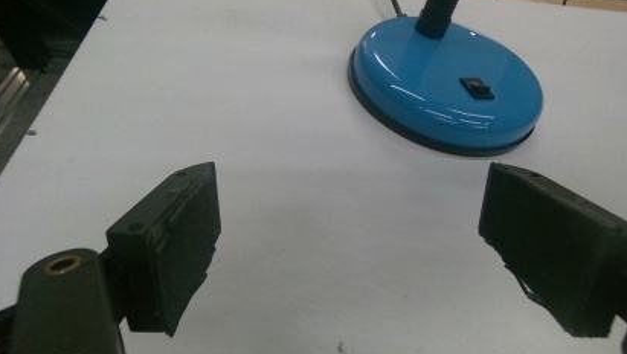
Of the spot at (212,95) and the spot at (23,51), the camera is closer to the spot at (212,95).
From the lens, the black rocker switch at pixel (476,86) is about twenty-one centimetres away.
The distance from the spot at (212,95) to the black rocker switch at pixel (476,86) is seventeen centimetres.
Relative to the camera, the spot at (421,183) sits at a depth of nineteen centimetres.
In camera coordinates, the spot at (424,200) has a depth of nineteen centimetres.
